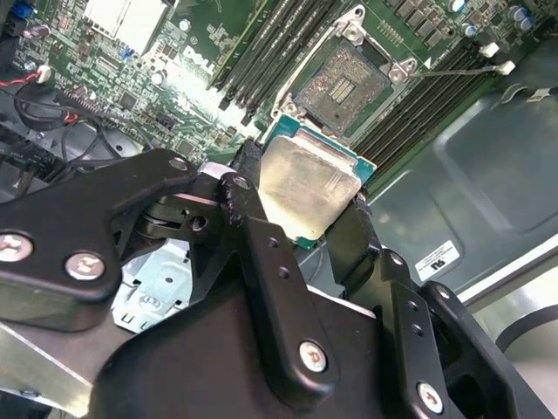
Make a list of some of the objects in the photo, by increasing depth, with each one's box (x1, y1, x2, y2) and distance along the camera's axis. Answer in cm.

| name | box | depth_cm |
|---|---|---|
| silver metal bracket | [334, 5, 366, 46] | 24.3 |
| silver metal bracket | [388, 58, 418, 85] | 26.0 |
| green motherboard | [16, 0, 558, 162] | 27.0 |
| silver metal bracket | [281, 93, 307, 120] | 27.5 |

